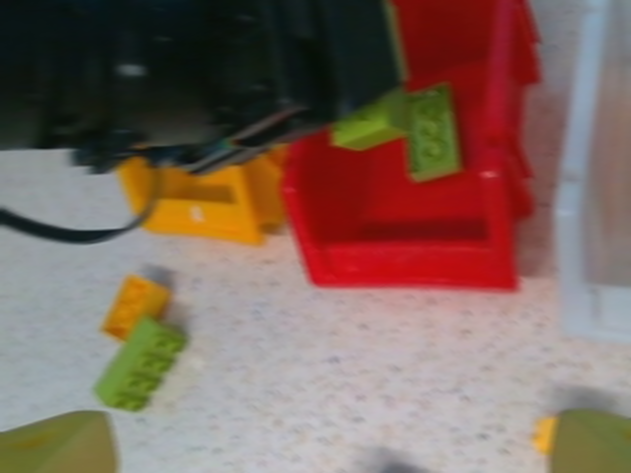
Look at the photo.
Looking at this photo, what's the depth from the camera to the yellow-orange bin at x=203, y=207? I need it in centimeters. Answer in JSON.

{"value_cm": 39.7}

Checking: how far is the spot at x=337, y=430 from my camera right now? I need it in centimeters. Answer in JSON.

{"value_cm": 33.2}

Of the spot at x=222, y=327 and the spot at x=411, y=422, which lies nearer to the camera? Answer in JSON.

{"value": "spot at x=411, y=422"}

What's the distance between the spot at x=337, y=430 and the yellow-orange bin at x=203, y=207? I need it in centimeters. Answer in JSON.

{"value_cm": 17.1}

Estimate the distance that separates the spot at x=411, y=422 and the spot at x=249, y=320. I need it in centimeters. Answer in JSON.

{"value_cm": 13.5}

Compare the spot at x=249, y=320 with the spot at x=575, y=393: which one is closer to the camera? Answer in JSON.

{"value": "spot at x=575, y=393"}

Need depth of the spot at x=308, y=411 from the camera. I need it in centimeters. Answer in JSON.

{"value_cm": 34.6}

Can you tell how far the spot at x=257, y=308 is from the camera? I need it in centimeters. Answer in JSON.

{"value_cm": 39.5}

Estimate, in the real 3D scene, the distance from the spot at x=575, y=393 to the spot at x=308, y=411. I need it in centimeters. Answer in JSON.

{"value_cm": 14.9}

